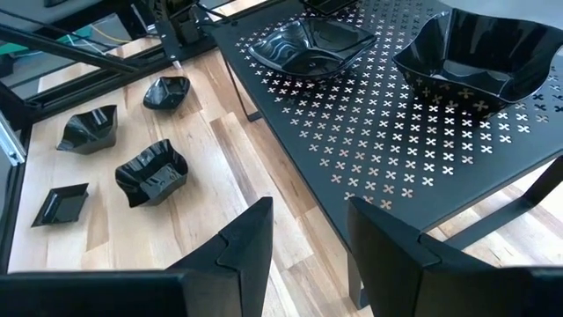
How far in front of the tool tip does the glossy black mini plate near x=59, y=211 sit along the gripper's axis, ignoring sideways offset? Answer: 10.0in.
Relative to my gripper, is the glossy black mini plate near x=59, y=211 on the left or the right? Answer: Left.
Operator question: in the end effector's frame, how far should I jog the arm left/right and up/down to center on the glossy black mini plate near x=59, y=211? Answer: Left by 13.2in; down by 6.2in.
